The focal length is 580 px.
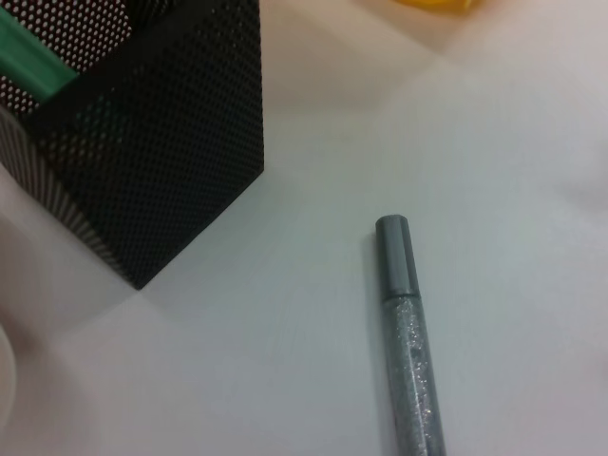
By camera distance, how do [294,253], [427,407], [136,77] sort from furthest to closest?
[294,253] → [427,407] → [136,77]

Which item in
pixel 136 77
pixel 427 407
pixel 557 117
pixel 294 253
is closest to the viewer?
pixel 136 77

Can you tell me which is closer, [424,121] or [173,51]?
[173,51]

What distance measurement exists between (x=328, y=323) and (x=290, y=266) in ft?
0.084

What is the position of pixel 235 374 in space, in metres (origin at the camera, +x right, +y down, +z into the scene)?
(-0.021, 0.049, 0.198)

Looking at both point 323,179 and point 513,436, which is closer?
point 513,436

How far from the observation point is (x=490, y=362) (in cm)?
20.3

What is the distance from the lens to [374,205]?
22.6cm

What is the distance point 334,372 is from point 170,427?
0.188 ft

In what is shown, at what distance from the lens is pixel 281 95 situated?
24.7 cm

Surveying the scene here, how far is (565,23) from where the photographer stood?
0.278 metres

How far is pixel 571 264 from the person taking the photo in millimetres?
220

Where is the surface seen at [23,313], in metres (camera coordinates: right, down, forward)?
(-0.096, 0.029, 0.204)

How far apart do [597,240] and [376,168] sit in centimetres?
8.8

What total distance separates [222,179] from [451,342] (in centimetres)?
9.9

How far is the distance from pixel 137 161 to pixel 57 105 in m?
0.035

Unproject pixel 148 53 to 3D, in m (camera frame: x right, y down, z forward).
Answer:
(-0.033, -0.040, 0.131)

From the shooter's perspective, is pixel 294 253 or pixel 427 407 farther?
pixel 294 253

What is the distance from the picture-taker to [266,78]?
25.1cm

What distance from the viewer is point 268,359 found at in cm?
20.1

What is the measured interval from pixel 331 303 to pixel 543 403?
0.259ft

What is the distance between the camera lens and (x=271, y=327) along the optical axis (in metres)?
0.205

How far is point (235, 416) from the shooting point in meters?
0.193
